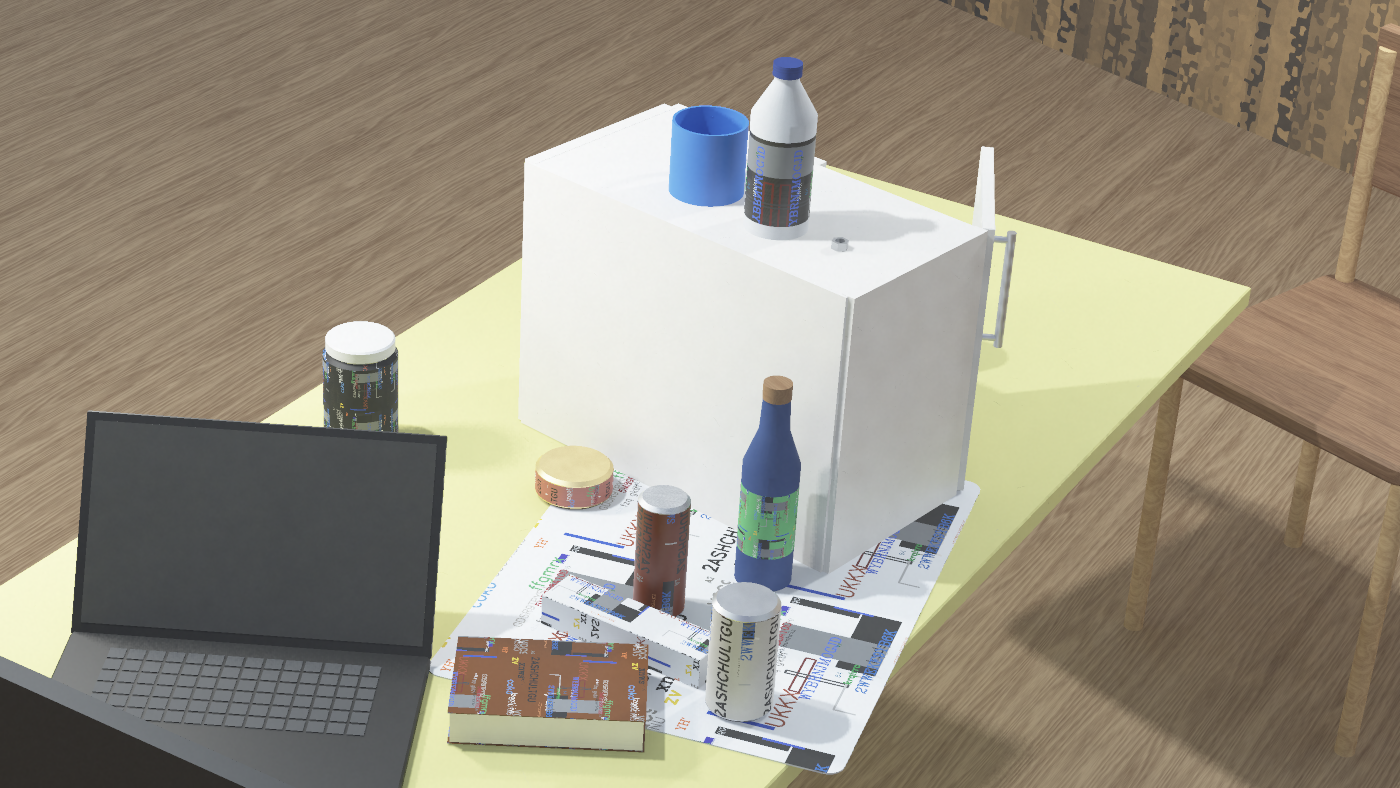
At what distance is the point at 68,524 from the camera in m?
3.94

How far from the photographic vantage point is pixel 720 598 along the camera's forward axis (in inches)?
97.90

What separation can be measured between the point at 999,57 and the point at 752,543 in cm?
329.3

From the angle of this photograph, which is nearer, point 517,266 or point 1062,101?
point 517,266

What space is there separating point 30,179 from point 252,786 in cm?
333.0

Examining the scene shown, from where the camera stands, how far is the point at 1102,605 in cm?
390.6

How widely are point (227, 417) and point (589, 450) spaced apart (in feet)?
4.93

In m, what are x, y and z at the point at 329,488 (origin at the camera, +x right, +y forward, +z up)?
(-0.361, 2.570, -0.092)

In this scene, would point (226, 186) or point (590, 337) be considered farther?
point (226, 186)

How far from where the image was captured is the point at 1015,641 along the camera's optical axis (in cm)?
381.1

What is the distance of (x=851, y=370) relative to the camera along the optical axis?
264.6cm

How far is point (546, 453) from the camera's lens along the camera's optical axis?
287.4cm

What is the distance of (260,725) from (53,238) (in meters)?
2.51

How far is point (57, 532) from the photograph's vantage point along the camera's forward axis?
3.92m

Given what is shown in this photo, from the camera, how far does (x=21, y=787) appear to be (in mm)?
2006

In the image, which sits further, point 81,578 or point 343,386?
point 343,386

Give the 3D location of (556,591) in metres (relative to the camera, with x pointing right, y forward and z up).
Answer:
(-0.144, 2.639, -0.198)
